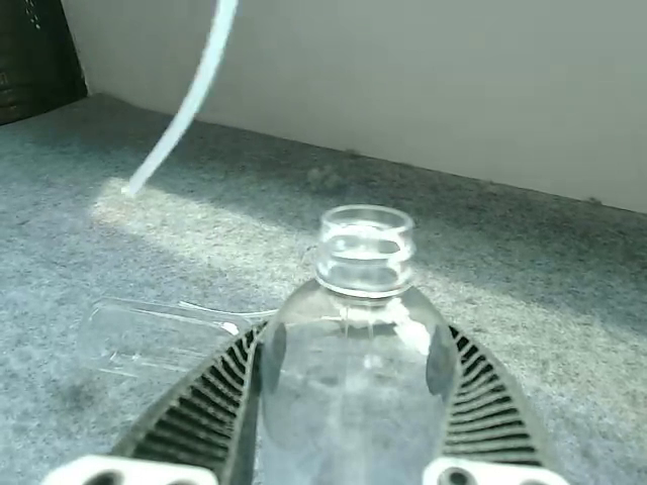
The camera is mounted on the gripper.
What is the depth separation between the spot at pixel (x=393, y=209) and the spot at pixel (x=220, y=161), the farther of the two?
3.5 inches
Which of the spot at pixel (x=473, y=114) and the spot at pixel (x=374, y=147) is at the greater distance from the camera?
The spot at pixel (x=374, y=147)
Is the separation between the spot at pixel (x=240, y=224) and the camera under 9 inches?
No
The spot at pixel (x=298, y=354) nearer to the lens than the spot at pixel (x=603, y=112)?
Yes
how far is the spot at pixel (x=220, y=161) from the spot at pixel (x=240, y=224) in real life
5.5 inches
